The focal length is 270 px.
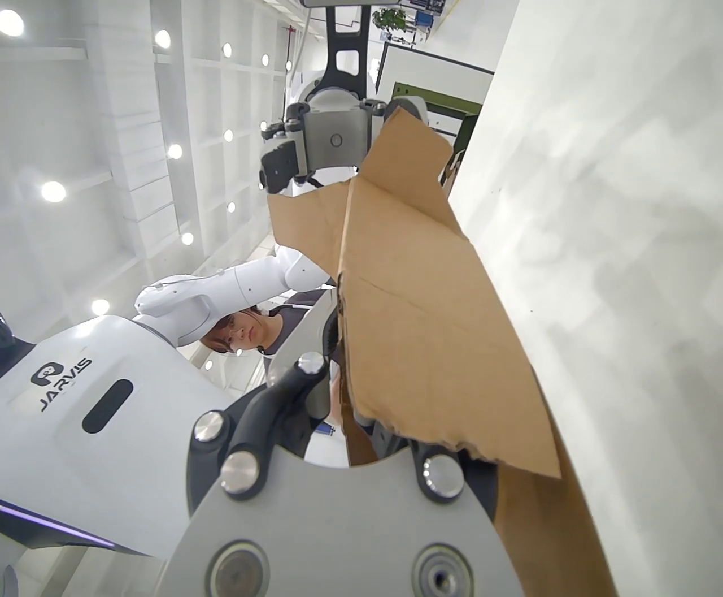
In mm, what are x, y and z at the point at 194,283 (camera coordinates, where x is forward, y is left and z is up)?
(525, 310, 4)

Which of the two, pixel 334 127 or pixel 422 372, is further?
pixel 334 127

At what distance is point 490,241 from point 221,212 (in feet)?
21.805

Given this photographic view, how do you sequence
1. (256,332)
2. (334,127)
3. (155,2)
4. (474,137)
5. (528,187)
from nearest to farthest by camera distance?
(334,127) → (528,187) → (474,137) → (256,332) → (155,2)

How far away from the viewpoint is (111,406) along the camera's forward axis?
1.015ft

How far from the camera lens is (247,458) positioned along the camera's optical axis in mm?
58

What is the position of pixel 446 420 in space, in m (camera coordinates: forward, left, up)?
(0.069, -0.025, -0.035)

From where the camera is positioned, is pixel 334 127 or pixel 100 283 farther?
pixel 100 283

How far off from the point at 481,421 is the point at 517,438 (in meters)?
0.013

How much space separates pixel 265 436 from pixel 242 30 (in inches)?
286.09

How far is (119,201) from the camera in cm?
413.4

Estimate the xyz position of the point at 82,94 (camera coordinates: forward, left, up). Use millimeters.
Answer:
(3190, 3534, 2518)

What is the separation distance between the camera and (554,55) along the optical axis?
29.0 cm

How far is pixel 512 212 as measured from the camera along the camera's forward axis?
33.9 centimetres

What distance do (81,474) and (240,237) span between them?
7.007 m

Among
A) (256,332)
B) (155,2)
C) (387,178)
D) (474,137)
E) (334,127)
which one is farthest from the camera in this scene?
(155,2)

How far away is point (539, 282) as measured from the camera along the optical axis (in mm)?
267

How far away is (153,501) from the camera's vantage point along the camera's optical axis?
0.296 m

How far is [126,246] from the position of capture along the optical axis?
4397mm

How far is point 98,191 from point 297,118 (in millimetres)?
5341

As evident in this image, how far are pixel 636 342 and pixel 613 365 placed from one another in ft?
0.074

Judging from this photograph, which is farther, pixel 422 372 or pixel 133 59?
pixel 133 59

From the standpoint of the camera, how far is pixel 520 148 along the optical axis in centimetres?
34.3
